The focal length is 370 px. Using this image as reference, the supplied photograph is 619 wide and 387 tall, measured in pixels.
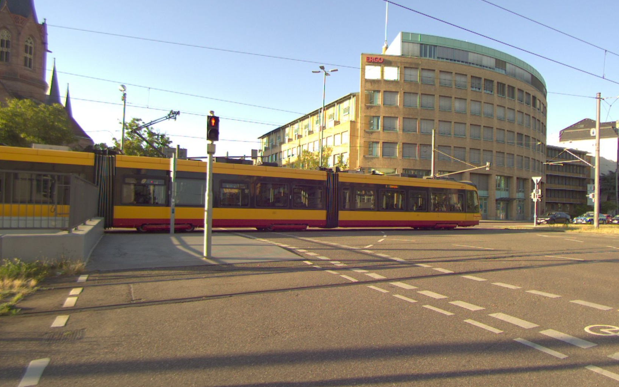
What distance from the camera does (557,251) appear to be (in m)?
11.6

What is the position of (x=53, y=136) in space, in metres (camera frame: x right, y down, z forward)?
(-38.47, -8.28, 56.42)

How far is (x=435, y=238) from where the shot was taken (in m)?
14.2

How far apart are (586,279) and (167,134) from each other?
52916mm

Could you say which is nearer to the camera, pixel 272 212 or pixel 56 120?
pixel 272 212

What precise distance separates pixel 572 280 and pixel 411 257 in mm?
3533

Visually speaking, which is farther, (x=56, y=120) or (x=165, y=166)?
(x=56, y=120)

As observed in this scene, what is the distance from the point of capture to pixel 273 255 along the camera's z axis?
8886mm

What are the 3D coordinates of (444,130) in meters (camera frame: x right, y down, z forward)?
(19.91, -8.85, 53.34)

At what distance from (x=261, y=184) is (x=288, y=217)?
7.37 ft

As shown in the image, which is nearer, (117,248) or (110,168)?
(117,248)

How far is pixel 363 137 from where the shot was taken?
51526 millimetres

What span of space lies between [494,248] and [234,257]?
827 centimetres

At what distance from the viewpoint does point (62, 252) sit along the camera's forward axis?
7.21 metres

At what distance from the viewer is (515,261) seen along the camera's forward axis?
9.27m

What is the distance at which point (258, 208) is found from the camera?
18683 millimetres

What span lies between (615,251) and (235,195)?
52.1 ft

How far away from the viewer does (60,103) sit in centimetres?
5522

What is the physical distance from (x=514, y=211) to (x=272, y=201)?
5521 centimetres

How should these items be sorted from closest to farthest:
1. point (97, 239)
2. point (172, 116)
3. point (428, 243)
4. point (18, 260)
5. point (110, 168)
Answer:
point (18, 260), point (97, 239), point (428, 243), point (110, 168), point (172, 116)

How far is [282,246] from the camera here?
10.2 metres

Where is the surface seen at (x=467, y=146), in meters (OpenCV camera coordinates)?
(23.77, -6.76, 54.46)

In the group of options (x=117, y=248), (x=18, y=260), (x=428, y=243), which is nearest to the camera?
(x=18, y=260)
